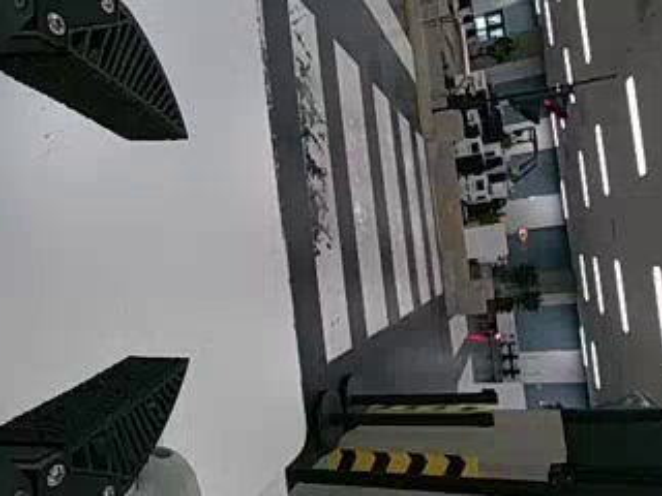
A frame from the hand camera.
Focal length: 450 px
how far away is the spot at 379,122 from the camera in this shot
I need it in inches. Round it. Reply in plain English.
Measured from the camera, the spot at 379,122 is 171 inches away.
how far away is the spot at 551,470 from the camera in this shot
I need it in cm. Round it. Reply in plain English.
Measured from the camera, the spot at 551,470 is 139 centimetres away.
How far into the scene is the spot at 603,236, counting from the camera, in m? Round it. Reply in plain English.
The spot at 603,236 has a depth from the camera of 8.66 metres.
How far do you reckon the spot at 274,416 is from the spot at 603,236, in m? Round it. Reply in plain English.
In the real scene, the spot at 274,416 and the spot at 603,236 are separated by 9.70 metres, point to point.
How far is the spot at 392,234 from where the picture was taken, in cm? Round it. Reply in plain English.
Measured from the camera, the spot at 392,234 is 422 centimetres away.
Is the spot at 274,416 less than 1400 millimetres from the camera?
Yep.
